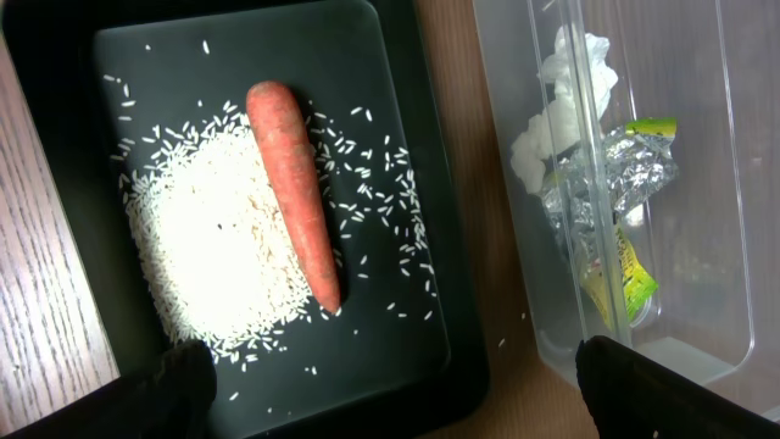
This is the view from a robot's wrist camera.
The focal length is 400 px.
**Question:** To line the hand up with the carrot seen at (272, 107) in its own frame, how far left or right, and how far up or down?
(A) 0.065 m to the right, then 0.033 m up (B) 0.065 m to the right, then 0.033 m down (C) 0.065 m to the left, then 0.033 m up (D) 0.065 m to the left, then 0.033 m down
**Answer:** C

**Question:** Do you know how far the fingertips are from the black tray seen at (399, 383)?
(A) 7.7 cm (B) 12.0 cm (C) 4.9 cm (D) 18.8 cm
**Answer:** D

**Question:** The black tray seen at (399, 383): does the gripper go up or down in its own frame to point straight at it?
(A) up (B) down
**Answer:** B

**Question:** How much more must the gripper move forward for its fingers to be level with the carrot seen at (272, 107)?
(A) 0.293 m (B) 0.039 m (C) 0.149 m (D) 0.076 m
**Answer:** C

